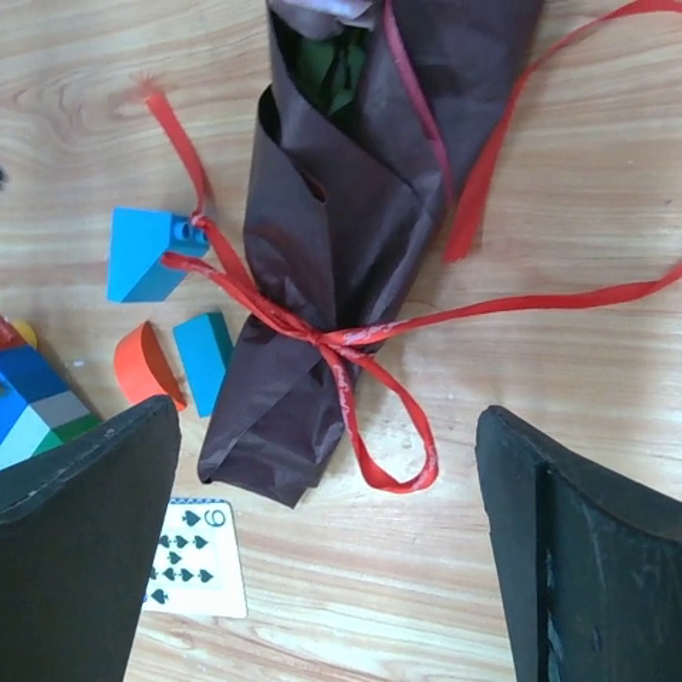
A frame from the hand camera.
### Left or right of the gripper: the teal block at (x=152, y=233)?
Left.

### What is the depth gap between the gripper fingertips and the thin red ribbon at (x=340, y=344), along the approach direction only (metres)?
0.078 metres.

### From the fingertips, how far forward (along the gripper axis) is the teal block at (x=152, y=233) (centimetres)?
14.6 centimetres.

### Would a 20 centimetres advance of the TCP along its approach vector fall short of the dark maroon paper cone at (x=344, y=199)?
No.

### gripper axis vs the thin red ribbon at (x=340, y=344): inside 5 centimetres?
No.

